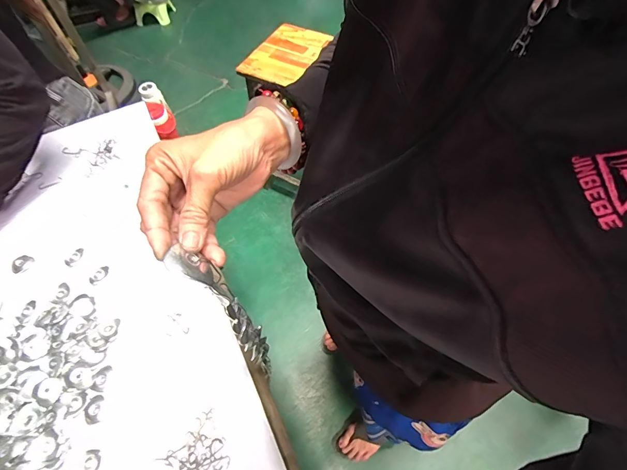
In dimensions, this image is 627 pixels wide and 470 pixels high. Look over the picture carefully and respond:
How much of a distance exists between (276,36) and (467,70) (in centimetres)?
120.8

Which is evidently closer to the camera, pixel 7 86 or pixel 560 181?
pixel 560 181

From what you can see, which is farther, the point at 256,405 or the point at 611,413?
the point at 256,405

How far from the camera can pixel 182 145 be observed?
0.828 ft

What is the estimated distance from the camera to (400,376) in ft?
1.160

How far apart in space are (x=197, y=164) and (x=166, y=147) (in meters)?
0.032

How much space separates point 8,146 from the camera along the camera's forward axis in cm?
56.2

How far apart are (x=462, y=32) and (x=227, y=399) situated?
474 mm

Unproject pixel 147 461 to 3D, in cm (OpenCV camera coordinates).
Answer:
(-20.5, 27.9, 43.3)

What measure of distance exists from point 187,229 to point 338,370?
109.6 centimetres

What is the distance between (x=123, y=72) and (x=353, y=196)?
86.55 inches

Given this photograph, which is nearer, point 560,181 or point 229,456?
point 560,181

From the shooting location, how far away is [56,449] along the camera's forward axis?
43.6 centimetres

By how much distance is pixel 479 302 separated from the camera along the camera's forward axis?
0.179 meters

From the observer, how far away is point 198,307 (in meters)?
0.537

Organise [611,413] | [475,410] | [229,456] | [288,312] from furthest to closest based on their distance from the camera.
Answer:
1. [288,312]
2. [229,456]
3. [475,410]
4. [611,413]

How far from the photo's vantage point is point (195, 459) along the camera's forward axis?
0.435 meters

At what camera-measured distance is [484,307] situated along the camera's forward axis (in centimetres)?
17.7

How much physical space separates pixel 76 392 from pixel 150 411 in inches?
4.24

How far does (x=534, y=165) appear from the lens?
0.151m

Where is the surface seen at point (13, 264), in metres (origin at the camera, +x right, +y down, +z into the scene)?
(-0.491, 0.049, 0.574)

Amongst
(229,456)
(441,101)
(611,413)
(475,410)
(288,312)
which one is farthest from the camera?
(288,312)

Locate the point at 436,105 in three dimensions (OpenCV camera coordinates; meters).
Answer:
(0.072, -0.076, 0.206)
